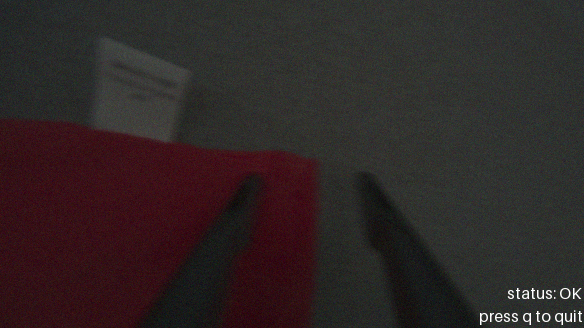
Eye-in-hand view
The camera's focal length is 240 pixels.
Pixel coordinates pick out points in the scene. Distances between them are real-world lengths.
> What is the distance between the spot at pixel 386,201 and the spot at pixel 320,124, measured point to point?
Approx. 48 millimeters.
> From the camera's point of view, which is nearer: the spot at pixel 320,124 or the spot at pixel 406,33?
The spot at pixel 320,124.
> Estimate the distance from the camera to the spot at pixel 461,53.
Approx. 144 millimeters.
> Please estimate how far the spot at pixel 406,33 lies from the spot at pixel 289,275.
Approx. 145 millimeters.
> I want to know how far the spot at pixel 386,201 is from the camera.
Approx. 86 millimeters.
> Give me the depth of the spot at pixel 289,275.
Approx. 101 millimeters.
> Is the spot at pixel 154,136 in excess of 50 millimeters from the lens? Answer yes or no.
Yes.
